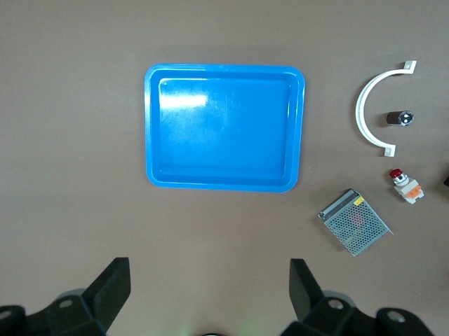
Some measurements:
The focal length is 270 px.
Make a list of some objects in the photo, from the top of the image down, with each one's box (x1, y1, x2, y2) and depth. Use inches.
- white curved handle: [355, 61, 417, 157], 21.6 in
- blue plastic tray: [145, 64, 305, 192], 23.8 in
- black cylinder: [387, 111, 414, 126], 21.3 in
- metal power supply: [318, 189, 391, 256], 23.4 in

